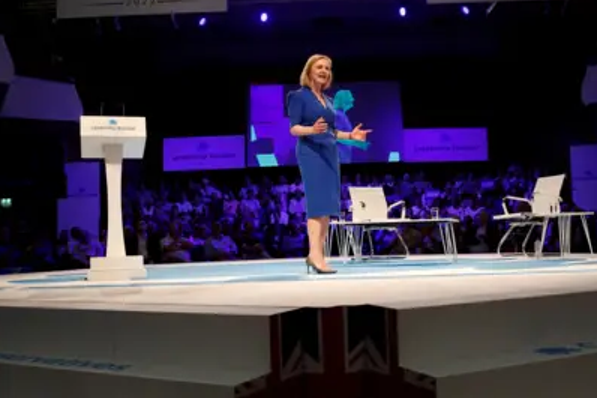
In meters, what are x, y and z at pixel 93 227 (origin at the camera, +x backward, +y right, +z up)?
(-12.59, -3.71, -0.52)

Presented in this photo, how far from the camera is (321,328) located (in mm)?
2635

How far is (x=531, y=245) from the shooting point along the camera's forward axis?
9822mm

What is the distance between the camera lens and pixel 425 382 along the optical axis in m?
2.39

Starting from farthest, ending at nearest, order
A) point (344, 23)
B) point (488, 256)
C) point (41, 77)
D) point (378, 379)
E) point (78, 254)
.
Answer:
point (344, 23)
point (41, 77)
point (78, 254)
point (488, 256)
point (378, 379)

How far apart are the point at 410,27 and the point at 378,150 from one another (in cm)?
280

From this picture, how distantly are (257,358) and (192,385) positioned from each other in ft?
0.84

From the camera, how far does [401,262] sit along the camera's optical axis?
670 cm

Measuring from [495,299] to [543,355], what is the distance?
0.29 m

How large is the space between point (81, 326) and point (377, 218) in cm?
382

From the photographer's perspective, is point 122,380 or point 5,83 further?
point 5,83

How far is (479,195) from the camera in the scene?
12.3 meters

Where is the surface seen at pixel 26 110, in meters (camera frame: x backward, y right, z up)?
(-11.56, -4.50, 1.46)

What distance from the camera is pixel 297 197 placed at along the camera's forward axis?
12.7 meters

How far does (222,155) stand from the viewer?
14.3 m

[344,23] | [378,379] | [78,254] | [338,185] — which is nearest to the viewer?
[378,379]

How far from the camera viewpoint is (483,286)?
366 cm

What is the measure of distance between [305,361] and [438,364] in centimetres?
52

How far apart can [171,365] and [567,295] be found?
176 cm

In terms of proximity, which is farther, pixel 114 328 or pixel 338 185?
pixel 338 185

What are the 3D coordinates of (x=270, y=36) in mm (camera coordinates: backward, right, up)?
(-14798, -587, 3469)

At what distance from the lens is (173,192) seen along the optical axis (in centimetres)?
1360

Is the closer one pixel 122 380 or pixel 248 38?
pixel 122 380
